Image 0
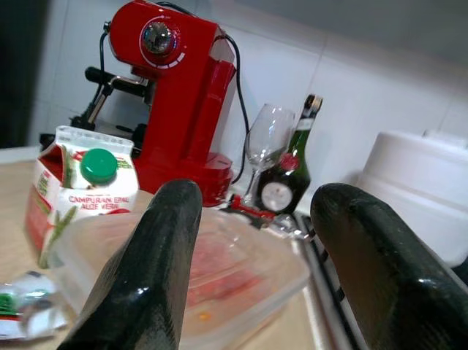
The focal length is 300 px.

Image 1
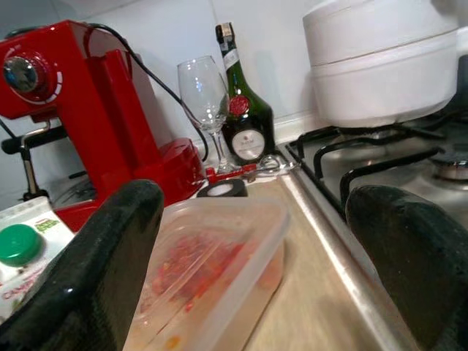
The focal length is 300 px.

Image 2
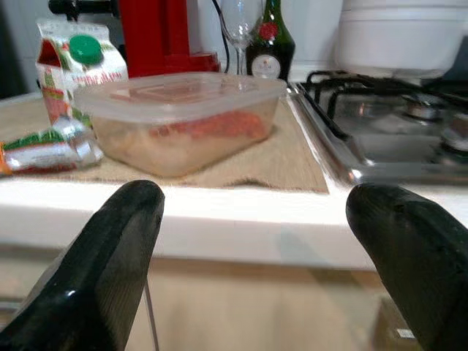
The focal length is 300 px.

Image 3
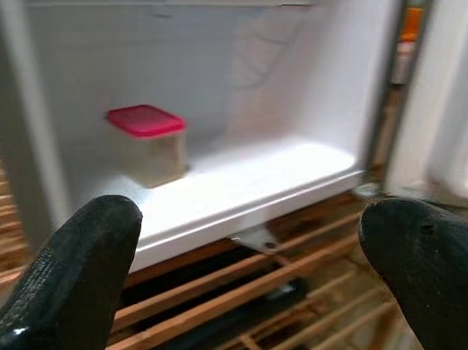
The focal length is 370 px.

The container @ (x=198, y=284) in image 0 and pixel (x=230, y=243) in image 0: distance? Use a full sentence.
Taking depth into account, the container @ (x=198, y=284) in image 0 and pixel (x=230, y=243) in image 0 are 8.3 cm apart.

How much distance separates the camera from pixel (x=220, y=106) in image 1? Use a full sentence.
In camera coordinates, pixel (x=220, y=106) in image 1 has a depth of 49.8 cm.

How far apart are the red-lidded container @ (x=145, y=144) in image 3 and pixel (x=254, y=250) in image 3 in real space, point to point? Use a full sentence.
Pixel (x=254, y=250) in image 3 lies at a distance from the red-lidded container @ (x=145, y=144) in image 3 of about 17.2 cm.

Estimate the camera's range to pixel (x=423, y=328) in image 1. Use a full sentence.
The picture puts pixel (x=423, y=328) in image 1 at a depth of 6.9 cm.

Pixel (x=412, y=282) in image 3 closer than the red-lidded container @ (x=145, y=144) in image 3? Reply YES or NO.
YES

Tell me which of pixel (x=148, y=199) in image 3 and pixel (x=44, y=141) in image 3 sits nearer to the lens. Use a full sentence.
When pixel (x=148, y=199) in image 3 and pixel (x=44, y=141) in image 3 are compared by distance to the camera, the closer is pixel (x=44, y=141) in image 3.

